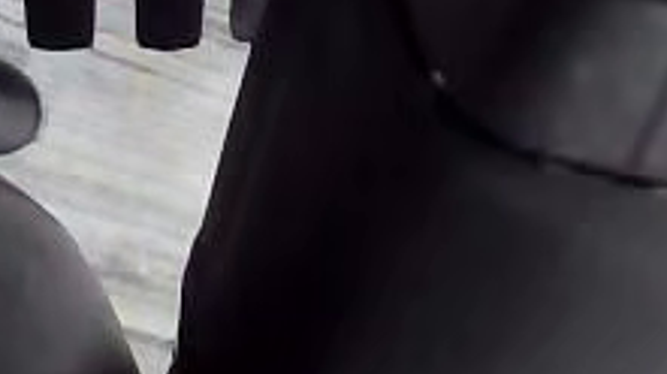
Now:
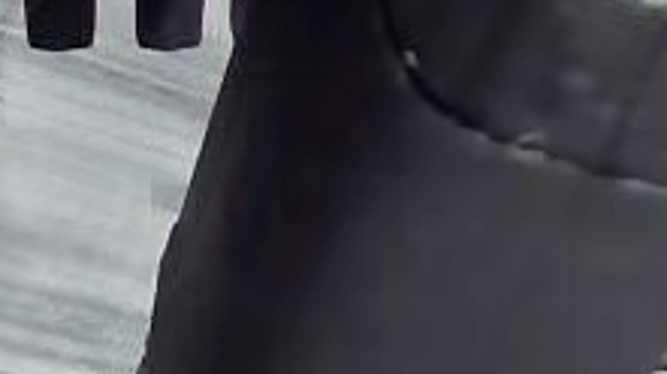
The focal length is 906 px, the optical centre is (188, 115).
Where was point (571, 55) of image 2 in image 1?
on the gripper
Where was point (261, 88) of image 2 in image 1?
on the gripper
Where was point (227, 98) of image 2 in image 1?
on the gripper
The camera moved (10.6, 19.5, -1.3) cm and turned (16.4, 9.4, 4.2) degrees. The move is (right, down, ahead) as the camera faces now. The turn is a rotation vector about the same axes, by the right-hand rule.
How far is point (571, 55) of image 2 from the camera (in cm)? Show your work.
Match in image 1: it moves with the camera, so can't triangulate
Depth ≈ 5.3 cm
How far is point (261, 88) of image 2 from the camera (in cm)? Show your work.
Match in image 1: it moves with the camera, so can't triangulate
Depth ≈ 6.8 cm
